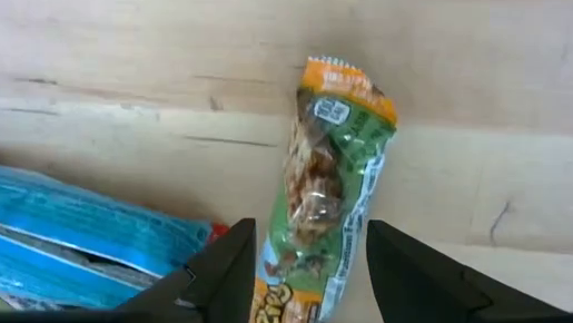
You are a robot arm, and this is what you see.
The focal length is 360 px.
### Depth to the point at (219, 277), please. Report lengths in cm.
6.8 centimeters from the camera.

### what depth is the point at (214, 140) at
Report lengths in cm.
I'd estimate 14.0 centimeters.

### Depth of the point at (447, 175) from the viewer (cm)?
It's 13.5 centimeters away.

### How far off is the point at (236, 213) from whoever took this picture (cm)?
Looks like 14.7 centimeters.

